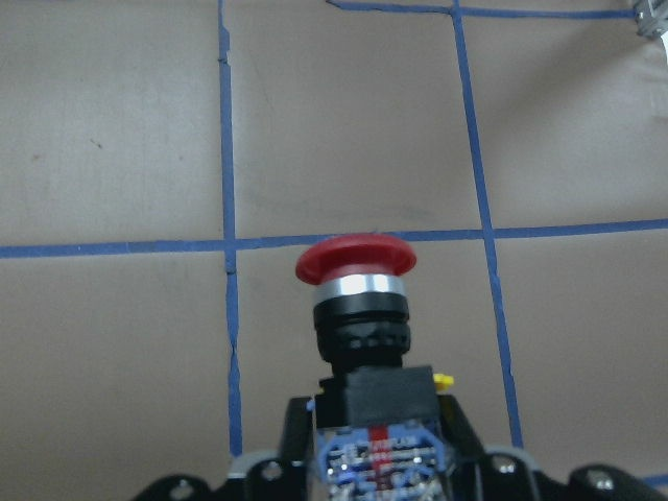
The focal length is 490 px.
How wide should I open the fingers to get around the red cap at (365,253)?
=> 0.013 metres
